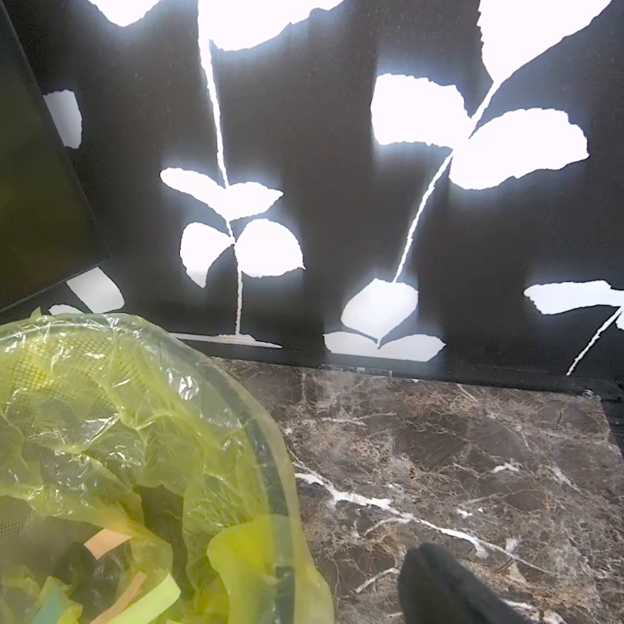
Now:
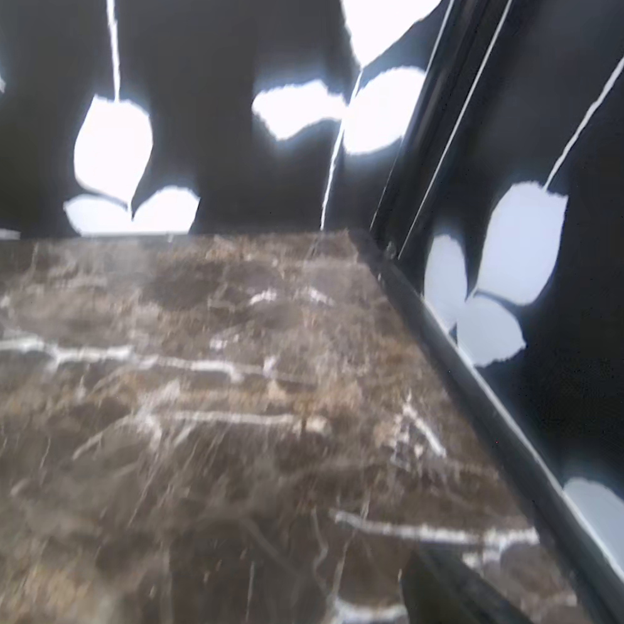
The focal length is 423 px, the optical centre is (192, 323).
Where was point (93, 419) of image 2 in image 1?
[367, 562]
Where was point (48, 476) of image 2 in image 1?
[341, 602]
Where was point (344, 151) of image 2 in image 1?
[614, 327]
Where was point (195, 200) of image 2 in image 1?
[441, 344]
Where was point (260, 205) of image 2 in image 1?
[505, 352]
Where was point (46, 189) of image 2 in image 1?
[312, 323]
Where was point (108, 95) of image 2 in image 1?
[388, 278]
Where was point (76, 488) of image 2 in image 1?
[361, 618]
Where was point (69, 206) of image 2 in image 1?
[328, 336]
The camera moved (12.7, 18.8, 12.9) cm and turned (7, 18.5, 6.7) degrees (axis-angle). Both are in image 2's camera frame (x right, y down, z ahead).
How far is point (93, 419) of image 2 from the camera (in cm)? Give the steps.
Match in image 1: (367, 562)
Lens distortion: small, but non-square pixels can throw off triangulation
Depth by eye ~ 27.9 cm
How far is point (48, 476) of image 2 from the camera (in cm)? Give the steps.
Match in image 1: (341, 602)
Lens distortion: small, but non-square pixels can throw off triangulation
Depth by eye ~ 25.0 cm
